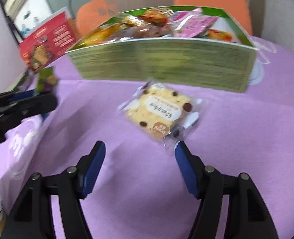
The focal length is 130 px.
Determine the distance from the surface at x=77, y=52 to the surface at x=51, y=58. roughly 12.5 inches
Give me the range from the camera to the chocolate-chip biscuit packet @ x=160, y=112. It's 5.4 inches away.
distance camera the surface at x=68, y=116 Its depth is about 7.2 inches.
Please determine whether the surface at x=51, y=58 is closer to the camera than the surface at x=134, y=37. no
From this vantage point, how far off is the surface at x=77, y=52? I'd say 6.6 inches.
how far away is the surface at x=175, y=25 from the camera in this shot Close to 5.6 inches.
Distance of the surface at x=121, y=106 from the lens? Close to 6.8 inches.
